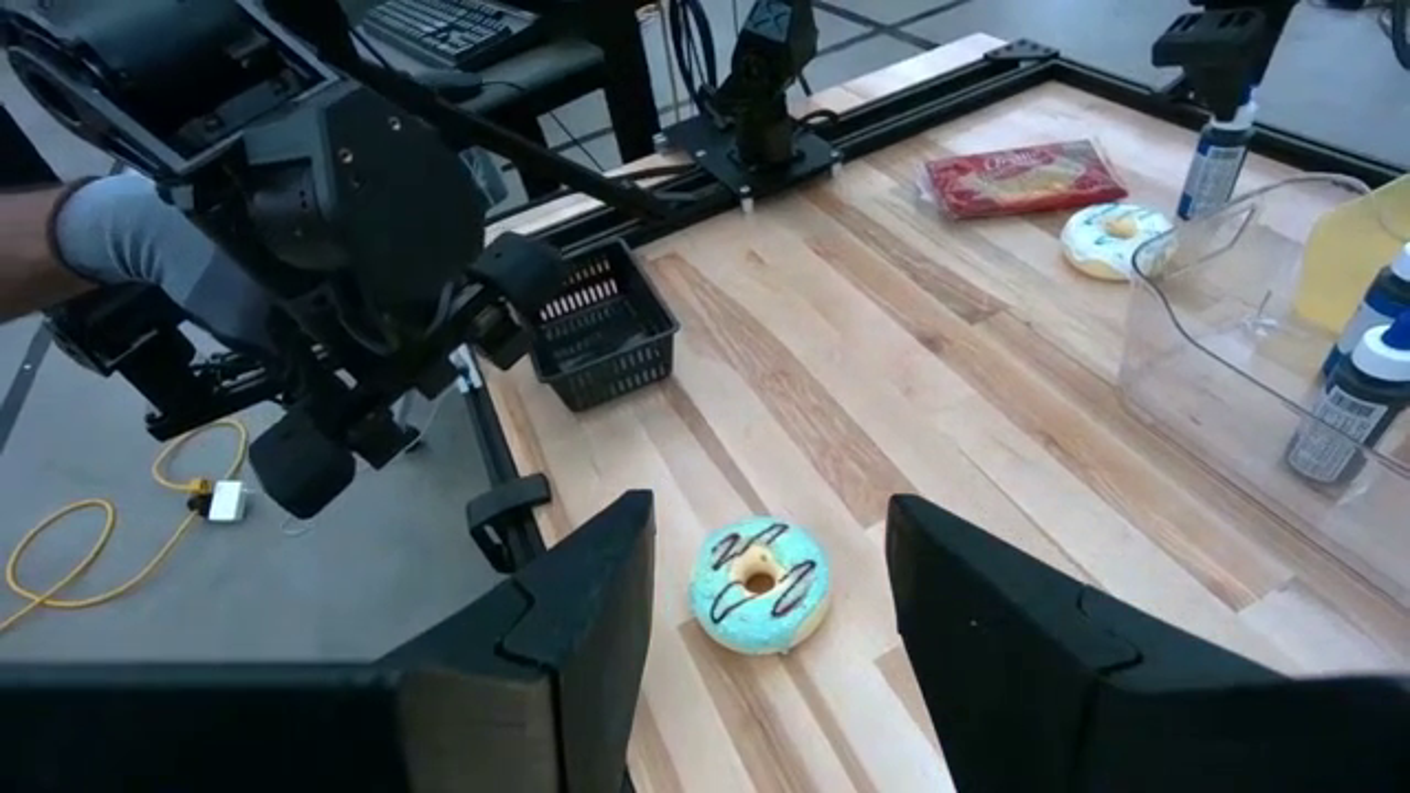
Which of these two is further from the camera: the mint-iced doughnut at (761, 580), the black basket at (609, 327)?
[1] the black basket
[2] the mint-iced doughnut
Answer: [1] the black basket
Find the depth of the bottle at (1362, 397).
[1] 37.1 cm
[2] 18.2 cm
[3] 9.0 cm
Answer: [1] 37.1 cm
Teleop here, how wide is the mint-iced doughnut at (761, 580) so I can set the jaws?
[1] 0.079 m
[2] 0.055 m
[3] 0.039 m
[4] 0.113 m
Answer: [1] 0.079 m
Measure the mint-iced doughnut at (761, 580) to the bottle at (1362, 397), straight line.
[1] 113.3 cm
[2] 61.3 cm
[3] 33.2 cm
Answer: [3] 33.2 cm
